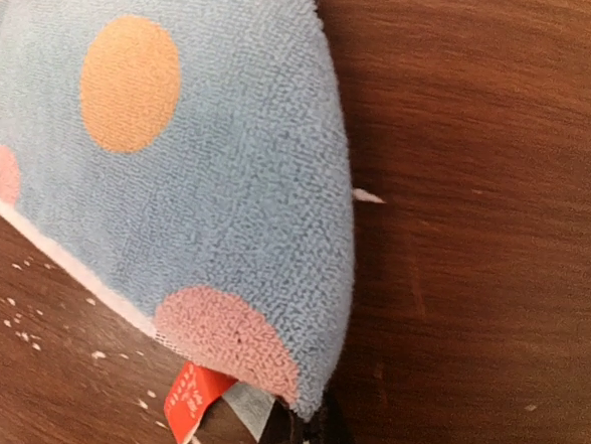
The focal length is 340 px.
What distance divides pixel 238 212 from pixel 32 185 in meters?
0.091

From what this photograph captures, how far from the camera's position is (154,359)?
0.104 metres

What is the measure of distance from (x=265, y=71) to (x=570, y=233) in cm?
10.5

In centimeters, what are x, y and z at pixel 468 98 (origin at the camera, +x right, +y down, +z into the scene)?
(5.2, -3.7, 8.8)

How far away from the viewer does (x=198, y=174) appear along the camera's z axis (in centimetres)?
9.1

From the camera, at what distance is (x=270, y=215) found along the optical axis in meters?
0.085

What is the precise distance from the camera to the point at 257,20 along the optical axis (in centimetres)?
8.4

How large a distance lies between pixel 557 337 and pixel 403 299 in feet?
0.190

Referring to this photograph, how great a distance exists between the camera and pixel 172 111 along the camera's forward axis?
0.092m

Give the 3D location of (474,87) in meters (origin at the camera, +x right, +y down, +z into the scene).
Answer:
(0.054, -0.041, 0.088)

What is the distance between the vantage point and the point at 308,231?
0.270 feet

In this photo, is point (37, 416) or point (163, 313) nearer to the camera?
point (163, 313)

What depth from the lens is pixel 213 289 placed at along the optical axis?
0.291 feet

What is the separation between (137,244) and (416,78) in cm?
9.7

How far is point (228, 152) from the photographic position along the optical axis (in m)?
0.088

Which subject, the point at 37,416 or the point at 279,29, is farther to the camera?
the point at 37,416

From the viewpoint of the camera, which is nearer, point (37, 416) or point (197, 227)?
point (197, 227)

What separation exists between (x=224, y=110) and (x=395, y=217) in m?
0.056

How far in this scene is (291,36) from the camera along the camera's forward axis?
0.270 ft

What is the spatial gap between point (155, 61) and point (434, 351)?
12.3 centimetres

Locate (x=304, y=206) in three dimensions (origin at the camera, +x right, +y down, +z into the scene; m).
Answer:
(0.002, -0.004, 0.083)
